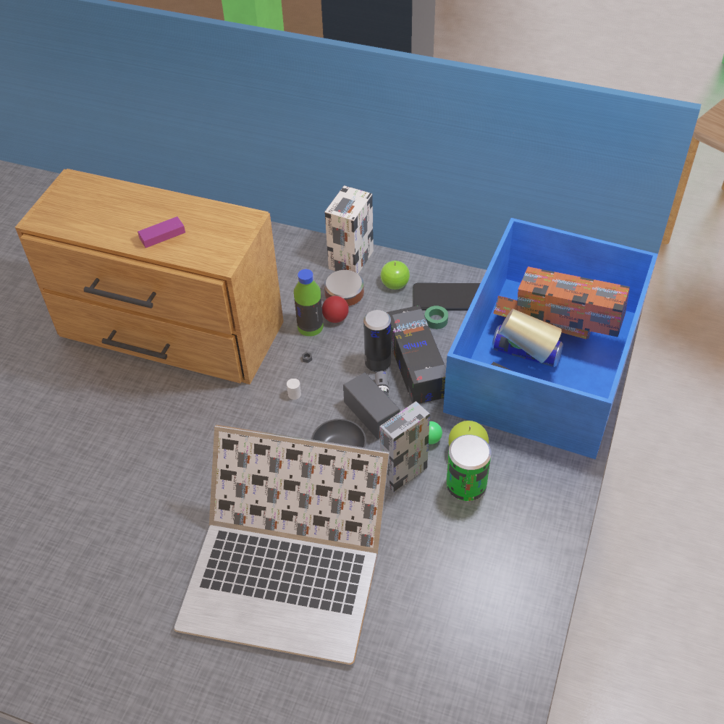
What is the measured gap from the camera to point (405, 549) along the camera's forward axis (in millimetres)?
1669

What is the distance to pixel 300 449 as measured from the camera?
162.7 cm

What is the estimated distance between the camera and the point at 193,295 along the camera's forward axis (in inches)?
68.56

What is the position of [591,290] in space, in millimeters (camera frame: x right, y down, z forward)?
(441, -137, 1834)

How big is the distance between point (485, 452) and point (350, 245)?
600 millimetres

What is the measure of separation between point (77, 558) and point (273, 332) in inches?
23.46

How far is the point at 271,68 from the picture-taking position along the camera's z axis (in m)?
2.24

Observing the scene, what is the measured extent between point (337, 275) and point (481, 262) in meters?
0.55

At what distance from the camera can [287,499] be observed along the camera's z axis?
1655mm

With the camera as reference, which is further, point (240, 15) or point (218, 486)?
point (240, 15)

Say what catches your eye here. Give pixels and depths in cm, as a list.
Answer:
- block [368,402]: 180.6 cm

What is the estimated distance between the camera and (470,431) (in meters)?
1.75

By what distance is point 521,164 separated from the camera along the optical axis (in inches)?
86.41

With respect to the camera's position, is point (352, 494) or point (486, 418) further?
point (486, 418)

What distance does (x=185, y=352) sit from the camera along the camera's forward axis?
1887mm

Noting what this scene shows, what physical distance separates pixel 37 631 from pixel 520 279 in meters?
1.18

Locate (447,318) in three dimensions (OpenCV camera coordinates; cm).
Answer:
(17.7, -9.0, 199.4)

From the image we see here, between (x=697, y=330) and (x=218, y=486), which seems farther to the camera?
(x=697, y=330)
